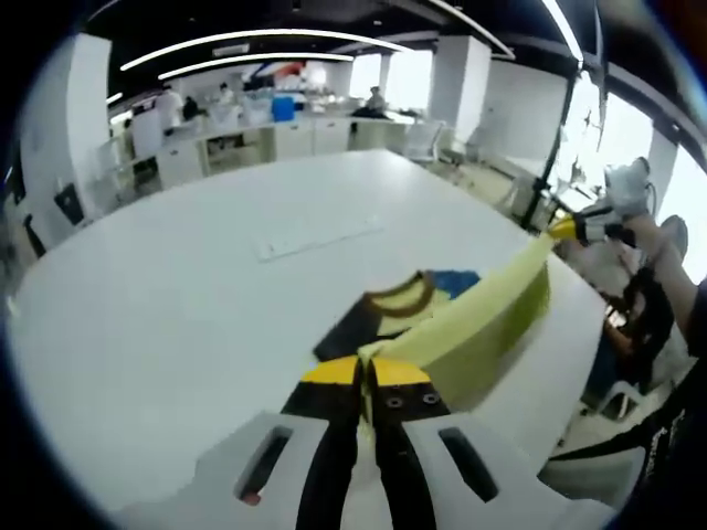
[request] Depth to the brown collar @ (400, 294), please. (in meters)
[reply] approx. 0.39 metres
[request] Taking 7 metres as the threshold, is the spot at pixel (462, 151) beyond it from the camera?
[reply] no
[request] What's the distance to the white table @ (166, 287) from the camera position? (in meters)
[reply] approx. 0.34 metres
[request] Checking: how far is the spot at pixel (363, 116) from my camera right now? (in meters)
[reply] approx. 2.35 metres
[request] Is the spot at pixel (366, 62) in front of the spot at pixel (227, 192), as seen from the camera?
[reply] no
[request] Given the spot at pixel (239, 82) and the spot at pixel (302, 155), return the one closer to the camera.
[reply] the spot at pixel (302, 155)
